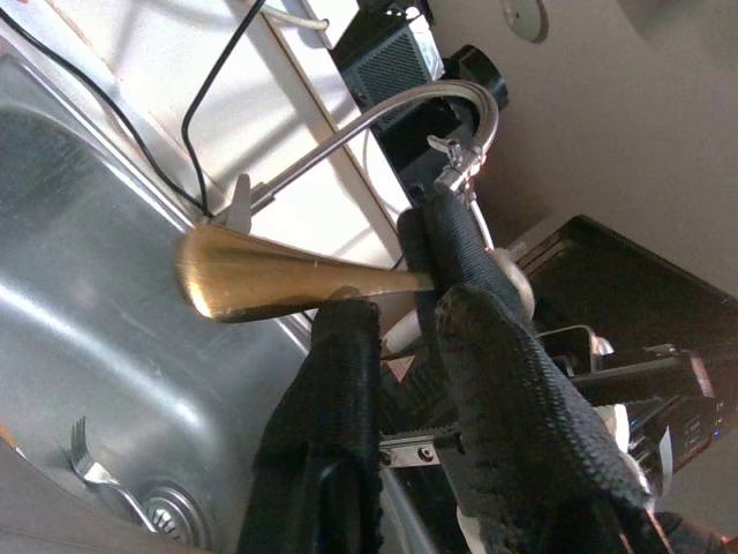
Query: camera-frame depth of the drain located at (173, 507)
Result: around 48.2cm
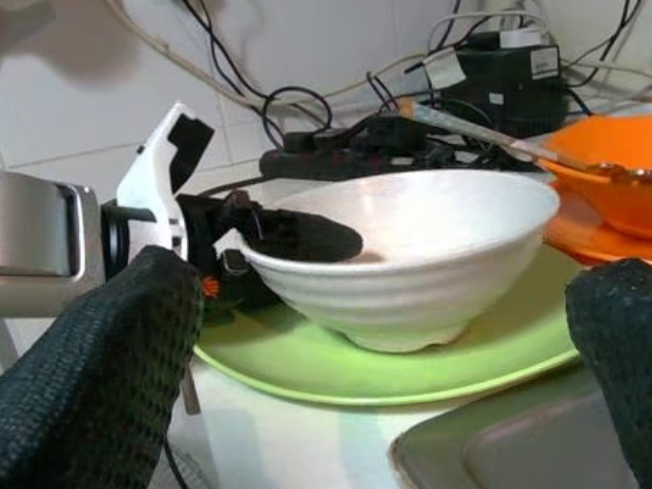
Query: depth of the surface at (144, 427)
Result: around 7.7cm
